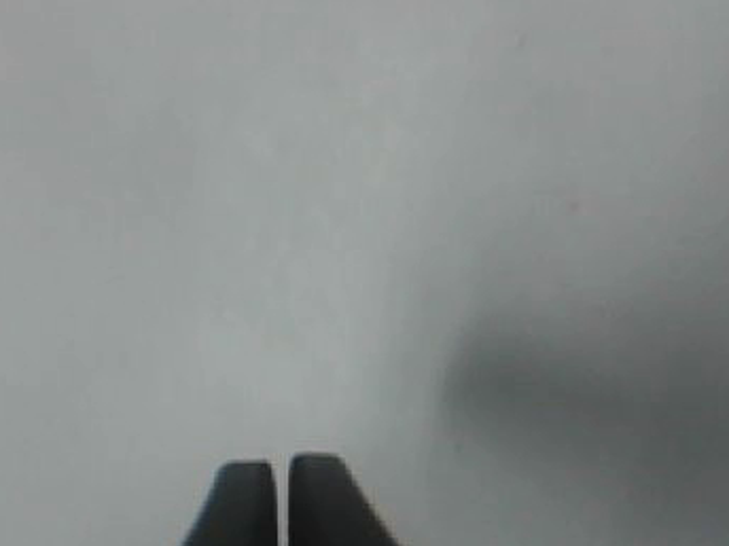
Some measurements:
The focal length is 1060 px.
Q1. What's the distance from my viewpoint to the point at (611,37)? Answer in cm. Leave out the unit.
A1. 14.6

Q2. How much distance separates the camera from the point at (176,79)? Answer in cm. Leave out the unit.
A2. 16.3

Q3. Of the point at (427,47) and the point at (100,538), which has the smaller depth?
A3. point at (427,47)

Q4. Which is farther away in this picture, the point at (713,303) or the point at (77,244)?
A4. point at (77,244)

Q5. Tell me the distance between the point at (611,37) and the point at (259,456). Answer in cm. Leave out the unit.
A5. 8.3

